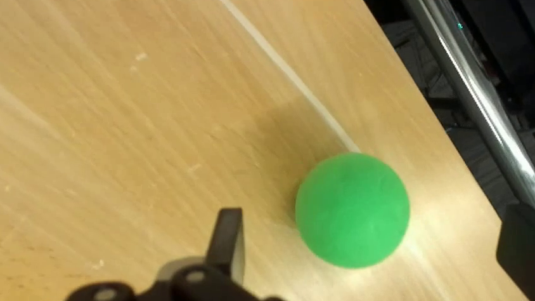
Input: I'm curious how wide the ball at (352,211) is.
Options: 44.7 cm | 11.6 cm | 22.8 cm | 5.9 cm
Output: 5.9 cm
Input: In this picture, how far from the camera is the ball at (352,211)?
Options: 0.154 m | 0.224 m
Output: 0.224 m
